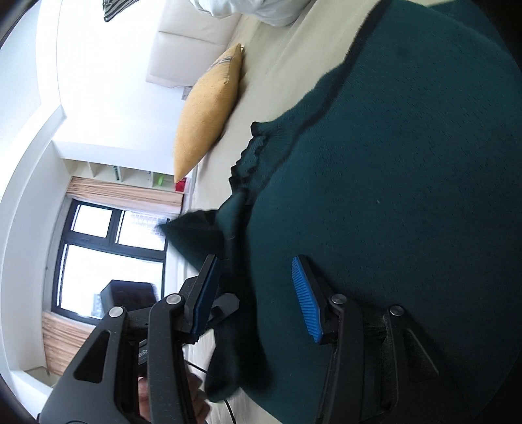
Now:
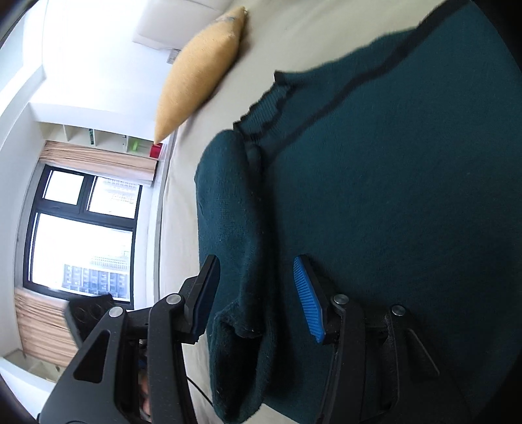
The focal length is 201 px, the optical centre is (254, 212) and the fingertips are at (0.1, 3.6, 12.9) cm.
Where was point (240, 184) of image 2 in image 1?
[235, 216]
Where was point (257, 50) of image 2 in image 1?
[250, 91]
